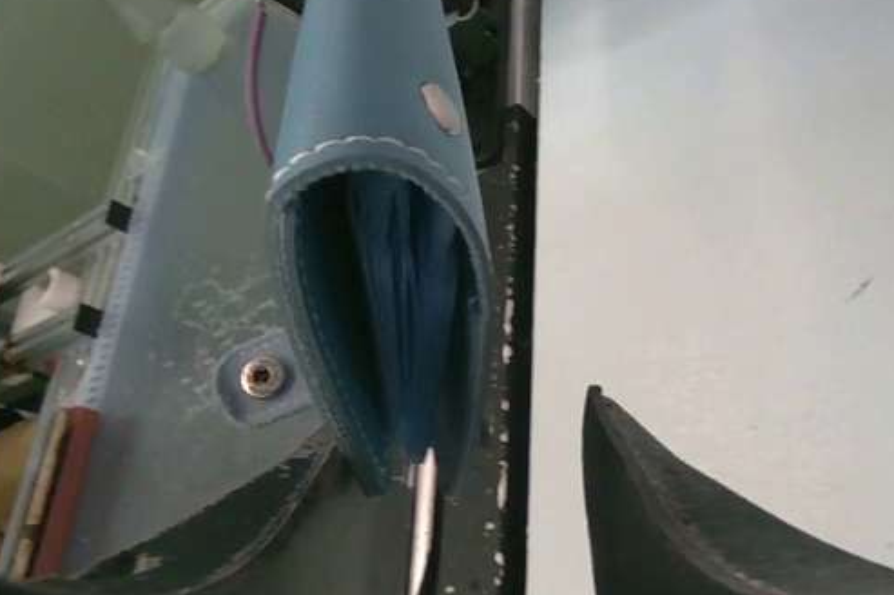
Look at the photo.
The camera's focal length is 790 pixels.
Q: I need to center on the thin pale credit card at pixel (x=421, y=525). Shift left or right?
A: Left
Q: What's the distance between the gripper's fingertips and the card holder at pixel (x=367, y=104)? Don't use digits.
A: Eight centimetres
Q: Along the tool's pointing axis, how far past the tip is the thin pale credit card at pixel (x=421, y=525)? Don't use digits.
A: Ten centimetres
